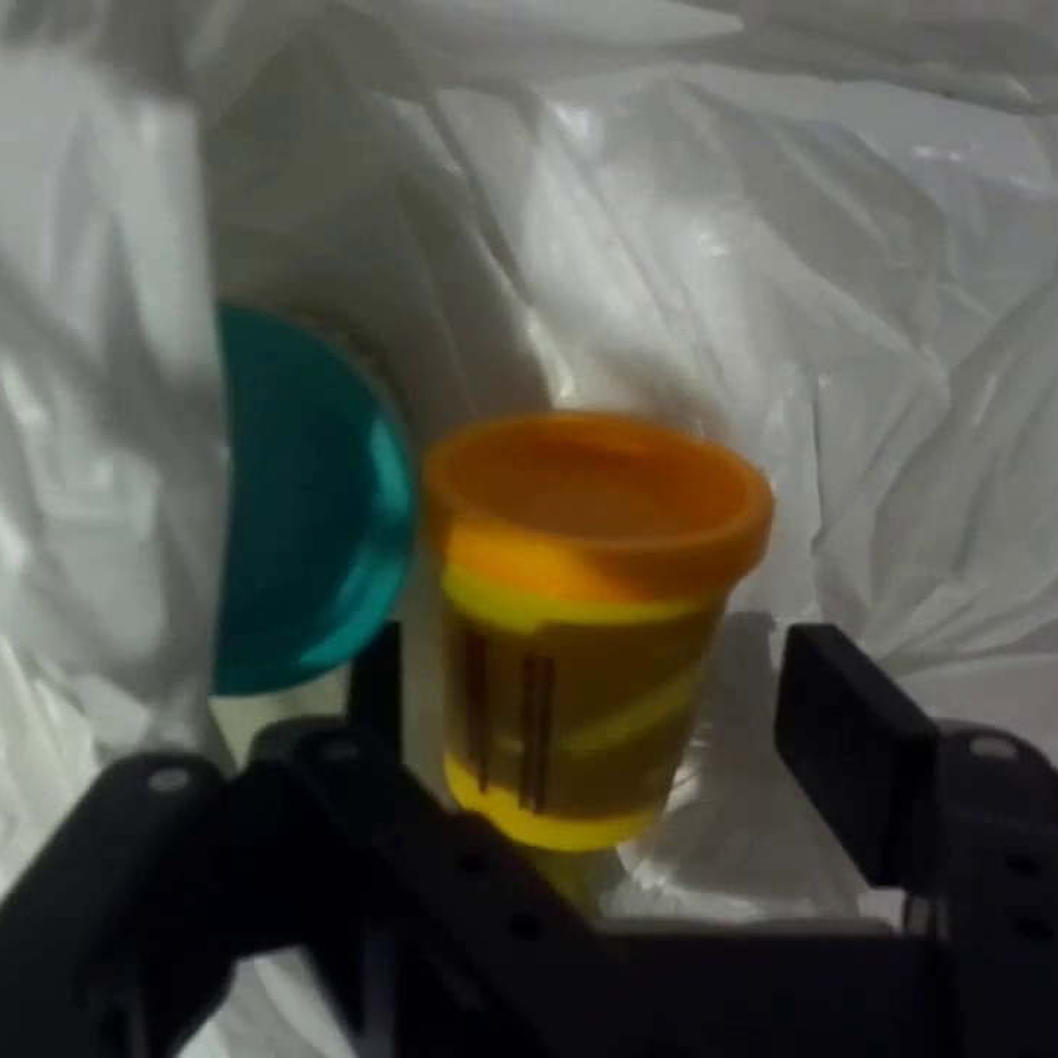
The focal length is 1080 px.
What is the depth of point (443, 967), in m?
0.09
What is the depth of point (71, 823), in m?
0.11
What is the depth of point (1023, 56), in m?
0.14
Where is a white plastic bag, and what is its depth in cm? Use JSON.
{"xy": [939, 340], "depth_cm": 16.5}
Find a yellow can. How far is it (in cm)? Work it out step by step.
Pixel: (573, 689)
Opposite edges: (439, 591), (702, 694)
Span in pixels = √((702 − 439)² + (694 − 591)²) = 282 px
Actual span ≈ 4.1 cm
Distance = focal length × actual span / span in pixels = 1080 × 4.1 / 282 = 15.7 cm
